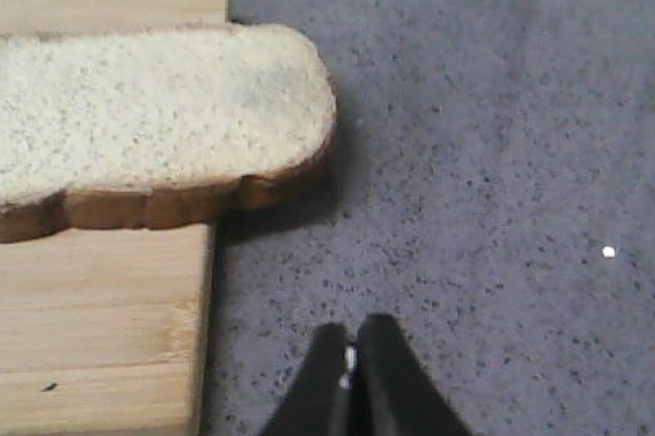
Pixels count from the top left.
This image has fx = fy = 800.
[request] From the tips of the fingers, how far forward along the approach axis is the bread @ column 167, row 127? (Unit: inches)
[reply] Roughly 7.2in
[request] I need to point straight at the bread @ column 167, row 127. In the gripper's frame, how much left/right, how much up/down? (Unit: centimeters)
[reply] 7.1cm to the left; 2.1cm down
